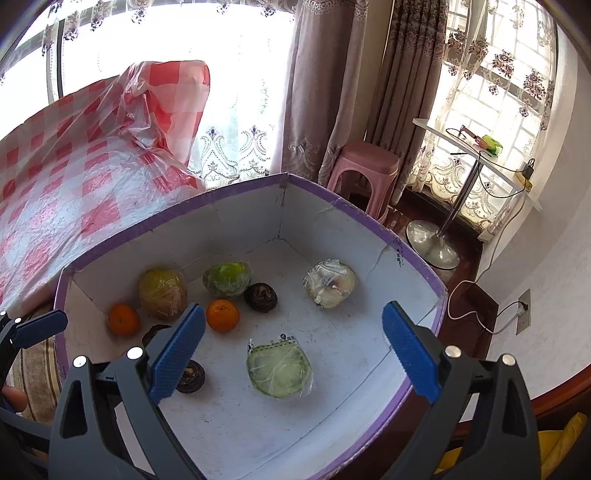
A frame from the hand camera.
[request] Which piece, left or right, would the pale wrapped fruit at (330, 284) land in if the picture were sliced top to bottom at a point between the pale wrapped fruit at (330, 284) and the yellow-green wrapped fruit at (162, 293)?
A. right
B. left
[reply] A. right
[request] If the pale wrapped fruit at (330, 284) and the yellow-green wrapped fruit at (162, 293) were swept rightward together in the camera's view, which of the yellow-green wrapped fruit at (162, 293) or the pale wrapped fruit at (330, 284) would be at the back, liable to be bumped from behind?
A. the pale wrapped fruit
B. the yellow-green wrapped fruit
[reply] B. the yellow-green wrapped fruit
